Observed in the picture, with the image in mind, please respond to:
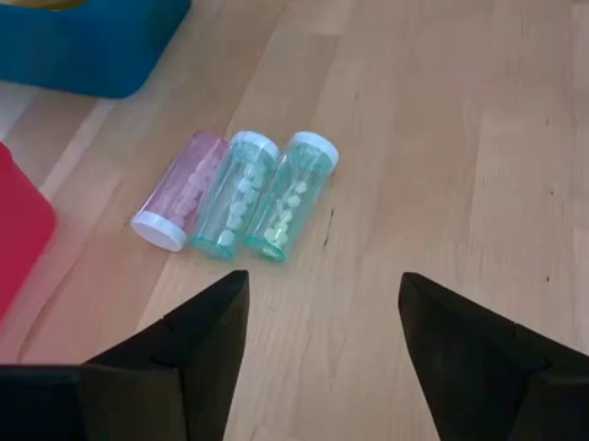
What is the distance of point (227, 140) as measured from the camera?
0.238 m

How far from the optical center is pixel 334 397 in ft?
0.548

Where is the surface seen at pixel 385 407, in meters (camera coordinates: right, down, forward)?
(0.038, 0.078, 0.164)

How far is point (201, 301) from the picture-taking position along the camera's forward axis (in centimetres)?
8.3

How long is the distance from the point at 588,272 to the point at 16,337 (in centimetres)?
27.4

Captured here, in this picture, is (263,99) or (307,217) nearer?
(307,217)

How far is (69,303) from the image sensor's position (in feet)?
0.643

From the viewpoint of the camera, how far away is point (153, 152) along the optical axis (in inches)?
9.38

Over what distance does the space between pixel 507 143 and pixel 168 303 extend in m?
0.199

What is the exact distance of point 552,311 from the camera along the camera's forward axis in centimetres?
17.6

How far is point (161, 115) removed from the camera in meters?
0.251

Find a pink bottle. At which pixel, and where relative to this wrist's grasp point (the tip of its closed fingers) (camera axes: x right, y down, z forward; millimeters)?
(178, 194), offset (-66, -33, 86)

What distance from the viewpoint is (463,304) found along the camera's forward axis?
0.275 feet

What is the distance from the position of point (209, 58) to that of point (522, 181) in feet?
0.691

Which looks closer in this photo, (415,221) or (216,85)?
(415,221)

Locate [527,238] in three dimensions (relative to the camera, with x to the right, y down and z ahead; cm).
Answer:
(11.3, 0.9, 19.4)

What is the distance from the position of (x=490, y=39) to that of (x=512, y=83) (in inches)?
1.59

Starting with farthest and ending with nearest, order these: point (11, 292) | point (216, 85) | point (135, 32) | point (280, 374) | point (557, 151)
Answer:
point (216, 85) → point (135, 32) → point (557, 151) → point (11, 292) → point (280, 374)
